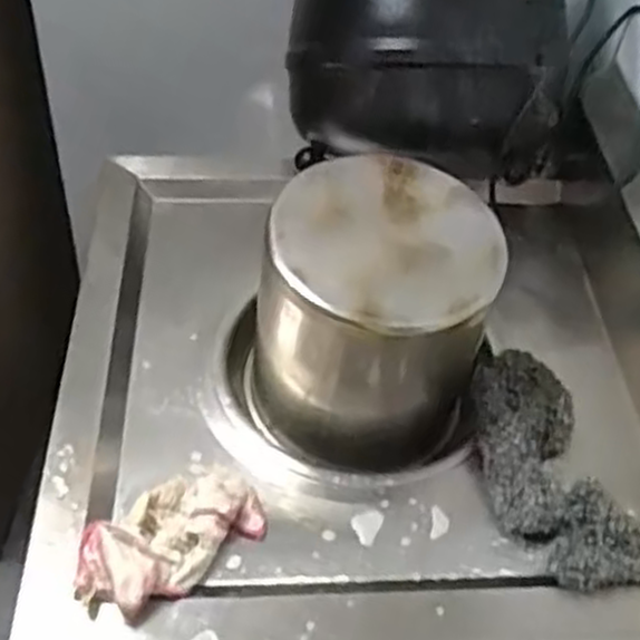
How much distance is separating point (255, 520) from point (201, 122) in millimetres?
876

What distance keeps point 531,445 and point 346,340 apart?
0.198 metres

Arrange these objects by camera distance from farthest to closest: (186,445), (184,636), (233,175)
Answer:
(233,175)
(186,445)
(184,636)

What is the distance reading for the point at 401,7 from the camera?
869 mm

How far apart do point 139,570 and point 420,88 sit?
1.731ft

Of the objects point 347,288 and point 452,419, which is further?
point 452,419

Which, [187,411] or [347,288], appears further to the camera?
[187,411]

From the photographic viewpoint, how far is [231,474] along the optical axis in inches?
30.97

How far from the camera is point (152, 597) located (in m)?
0.688

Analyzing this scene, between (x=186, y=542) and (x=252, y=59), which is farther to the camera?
(x=252, y=59)

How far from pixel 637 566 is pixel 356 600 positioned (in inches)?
8.98

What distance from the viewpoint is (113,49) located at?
141.3 cm

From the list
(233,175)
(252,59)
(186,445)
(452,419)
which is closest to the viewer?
(186,445)

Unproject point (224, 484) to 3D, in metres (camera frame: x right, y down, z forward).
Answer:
(-0.082, 0.140, 0.765)

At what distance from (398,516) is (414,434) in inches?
5.16

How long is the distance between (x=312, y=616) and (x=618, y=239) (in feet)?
1.897

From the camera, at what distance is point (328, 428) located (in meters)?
0.864

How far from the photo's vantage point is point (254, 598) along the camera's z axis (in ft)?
2.312

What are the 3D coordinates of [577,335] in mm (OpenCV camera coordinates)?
(288, 16, 988)

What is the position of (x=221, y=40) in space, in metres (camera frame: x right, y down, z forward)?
(-0.148, -0.418, 1.293)

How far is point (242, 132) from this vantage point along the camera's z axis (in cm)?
144.9

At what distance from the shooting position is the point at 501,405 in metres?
0.797

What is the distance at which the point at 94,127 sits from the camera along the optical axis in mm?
1548
